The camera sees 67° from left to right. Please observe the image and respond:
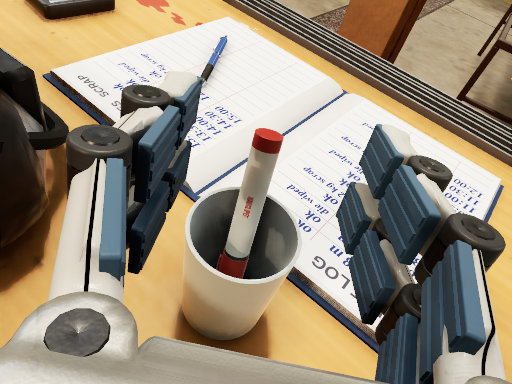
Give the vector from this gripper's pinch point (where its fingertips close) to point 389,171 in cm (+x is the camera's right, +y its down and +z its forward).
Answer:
(3.9, 0.0, -1.5)

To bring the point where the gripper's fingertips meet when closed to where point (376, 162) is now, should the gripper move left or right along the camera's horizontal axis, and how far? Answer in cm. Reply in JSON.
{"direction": "right", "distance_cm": 3.8}

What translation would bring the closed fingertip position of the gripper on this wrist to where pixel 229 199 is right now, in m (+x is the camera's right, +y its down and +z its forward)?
(-0.025, 0.013, 0.105)

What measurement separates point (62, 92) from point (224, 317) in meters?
0.311

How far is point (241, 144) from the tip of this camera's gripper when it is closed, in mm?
257

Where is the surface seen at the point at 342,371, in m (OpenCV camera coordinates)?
(0.062, 0.129, 0.275)

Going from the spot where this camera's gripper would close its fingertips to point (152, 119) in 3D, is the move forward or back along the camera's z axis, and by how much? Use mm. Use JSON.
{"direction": "back", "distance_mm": 41}

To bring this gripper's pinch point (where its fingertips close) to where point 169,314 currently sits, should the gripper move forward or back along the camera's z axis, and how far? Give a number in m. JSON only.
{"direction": "forward", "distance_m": 0.127}

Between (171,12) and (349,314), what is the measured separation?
0.510 metres

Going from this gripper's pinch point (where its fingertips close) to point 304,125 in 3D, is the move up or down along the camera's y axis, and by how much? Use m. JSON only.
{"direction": "up", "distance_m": 0.071}

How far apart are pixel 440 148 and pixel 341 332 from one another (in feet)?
0.951

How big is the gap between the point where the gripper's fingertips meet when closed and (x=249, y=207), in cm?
8.8

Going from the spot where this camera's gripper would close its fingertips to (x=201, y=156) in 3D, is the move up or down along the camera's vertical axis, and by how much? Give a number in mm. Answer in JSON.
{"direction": "up", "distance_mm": 27}

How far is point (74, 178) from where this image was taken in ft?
0.287

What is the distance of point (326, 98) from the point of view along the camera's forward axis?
1.657 ft

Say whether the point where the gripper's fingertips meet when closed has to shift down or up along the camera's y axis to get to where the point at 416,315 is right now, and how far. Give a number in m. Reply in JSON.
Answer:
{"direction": "down", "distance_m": 0.043}

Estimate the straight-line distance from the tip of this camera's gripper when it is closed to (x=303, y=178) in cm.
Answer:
23.9

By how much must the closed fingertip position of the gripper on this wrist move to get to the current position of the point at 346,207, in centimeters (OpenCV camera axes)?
(3.2, 1.4, 1.6)

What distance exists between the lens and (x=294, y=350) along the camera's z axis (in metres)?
0.278

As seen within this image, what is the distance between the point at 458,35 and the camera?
307.0cm
